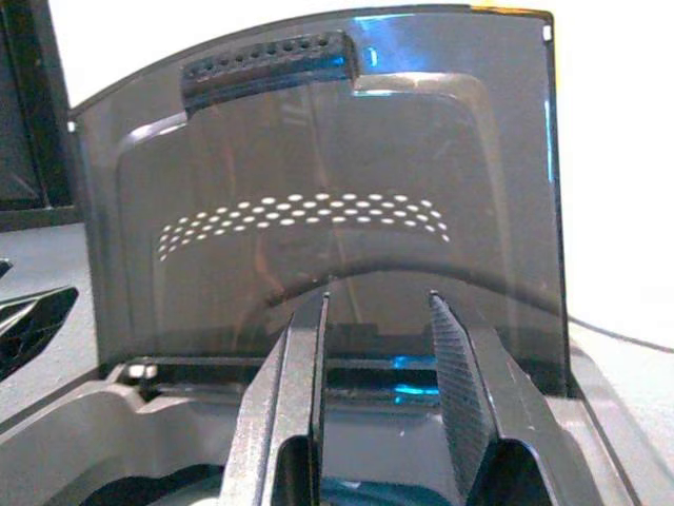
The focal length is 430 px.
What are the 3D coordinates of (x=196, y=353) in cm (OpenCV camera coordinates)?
(-13.5, 10.1, 40.9)

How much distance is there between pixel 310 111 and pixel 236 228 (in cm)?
11.8

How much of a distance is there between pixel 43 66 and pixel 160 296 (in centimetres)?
39.8

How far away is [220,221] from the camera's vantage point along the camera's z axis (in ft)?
1.23

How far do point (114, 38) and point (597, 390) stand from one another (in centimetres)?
61.4

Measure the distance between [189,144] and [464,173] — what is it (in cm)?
23.5

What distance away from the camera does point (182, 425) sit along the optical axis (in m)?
0.39

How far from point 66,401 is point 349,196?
0.31 metres

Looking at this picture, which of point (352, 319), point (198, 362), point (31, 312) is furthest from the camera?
point (198, 362)

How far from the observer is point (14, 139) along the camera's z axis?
1.894ft

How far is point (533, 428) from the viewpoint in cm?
6.6

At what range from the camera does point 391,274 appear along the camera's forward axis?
0.33 meters

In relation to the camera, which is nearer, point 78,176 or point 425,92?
point 425,92

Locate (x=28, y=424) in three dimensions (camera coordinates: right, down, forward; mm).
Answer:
(-252, 144, 348)

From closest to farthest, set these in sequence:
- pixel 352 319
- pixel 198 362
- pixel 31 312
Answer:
pixel 31 312 < pixel 352 319 < pixel 198 362

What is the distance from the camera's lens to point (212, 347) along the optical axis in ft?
1.32

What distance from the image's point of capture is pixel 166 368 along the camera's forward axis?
0.40 metres

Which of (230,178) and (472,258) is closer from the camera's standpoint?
(472,258)

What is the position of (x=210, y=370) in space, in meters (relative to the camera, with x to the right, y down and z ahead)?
(-0.116, 0.111, 0.388)

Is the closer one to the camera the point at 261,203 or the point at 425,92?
the point at 425,92

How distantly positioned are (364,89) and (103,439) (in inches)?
14.99

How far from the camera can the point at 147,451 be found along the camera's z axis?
39.3cm

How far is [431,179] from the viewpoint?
0.31 metres
